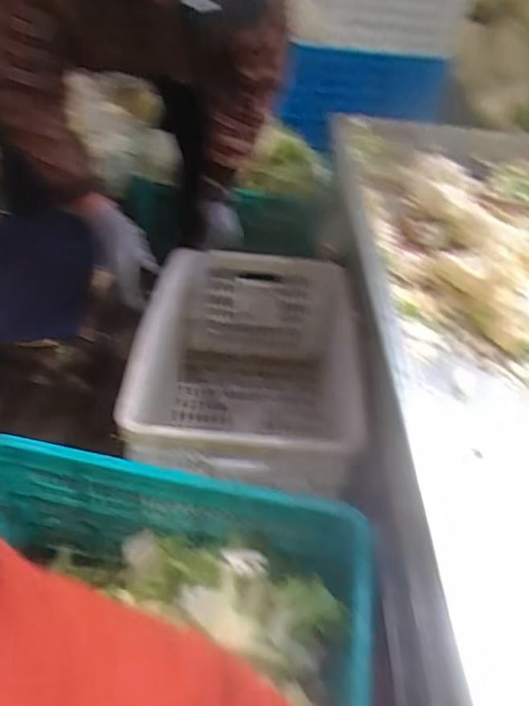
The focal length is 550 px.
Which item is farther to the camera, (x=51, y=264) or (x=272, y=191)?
(x=272, y=191)

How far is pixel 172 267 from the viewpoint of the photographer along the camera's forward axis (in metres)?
1.108

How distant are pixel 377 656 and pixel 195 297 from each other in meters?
0.760

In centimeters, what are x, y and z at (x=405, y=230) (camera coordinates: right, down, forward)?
(25.6, -22.3, 100.4)

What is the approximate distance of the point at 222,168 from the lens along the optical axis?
3.664 ft

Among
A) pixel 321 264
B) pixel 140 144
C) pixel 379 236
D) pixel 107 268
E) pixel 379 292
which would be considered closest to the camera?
pixel 379 292

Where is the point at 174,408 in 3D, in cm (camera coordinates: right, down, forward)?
(-18.7, 11.4, 114.6)

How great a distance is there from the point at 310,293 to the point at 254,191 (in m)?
0.360

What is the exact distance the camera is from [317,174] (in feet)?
4.717

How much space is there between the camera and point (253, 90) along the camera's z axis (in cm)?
100.4

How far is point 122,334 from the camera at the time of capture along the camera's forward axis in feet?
4.140

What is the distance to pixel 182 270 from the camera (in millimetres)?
1137

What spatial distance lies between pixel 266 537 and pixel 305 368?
0.570m

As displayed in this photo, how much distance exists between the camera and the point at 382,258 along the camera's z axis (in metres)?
0.888

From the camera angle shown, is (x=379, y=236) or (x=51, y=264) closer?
(x=379, y=236)

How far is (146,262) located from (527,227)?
68.5cm

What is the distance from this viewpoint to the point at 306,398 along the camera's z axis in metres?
1.200

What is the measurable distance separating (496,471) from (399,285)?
342mm

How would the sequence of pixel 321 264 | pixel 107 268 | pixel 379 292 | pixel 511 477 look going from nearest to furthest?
pixel 511 477
pixel 379 292
pixel 107 268
pixel 321 264

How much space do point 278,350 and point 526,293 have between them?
22.60 inches

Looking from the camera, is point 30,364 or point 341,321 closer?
point 30,364

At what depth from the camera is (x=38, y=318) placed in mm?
1153

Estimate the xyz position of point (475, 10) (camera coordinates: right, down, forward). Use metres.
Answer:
(0.594, -0.963, 1.557)
